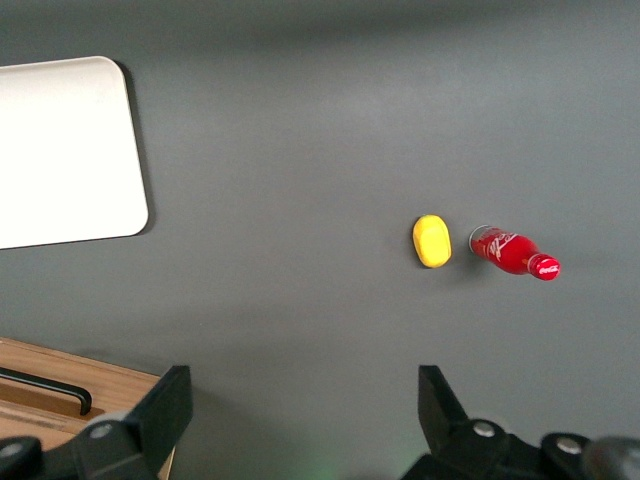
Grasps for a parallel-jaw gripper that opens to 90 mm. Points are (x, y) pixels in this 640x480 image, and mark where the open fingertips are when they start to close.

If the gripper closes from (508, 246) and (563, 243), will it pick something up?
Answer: No

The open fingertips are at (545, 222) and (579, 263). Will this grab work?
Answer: No

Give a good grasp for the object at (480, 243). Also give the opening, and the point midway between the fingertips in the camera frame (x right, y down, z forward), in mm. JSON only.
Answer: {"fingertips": [[512, 284], [545, 235]], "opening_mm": 69, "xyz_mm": [242, 23, 453]}

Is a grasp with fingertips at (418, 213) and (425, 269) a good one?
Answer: Yes

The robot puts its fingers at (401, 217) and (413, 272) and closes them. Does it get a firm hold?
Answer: No

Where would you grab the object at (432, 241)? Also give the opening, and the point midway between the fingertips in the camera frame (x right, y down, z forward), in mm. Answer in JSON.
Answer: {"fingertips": [[407, 245], [451, 234]], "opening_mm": 70, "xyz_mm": [162, -1, 595]}

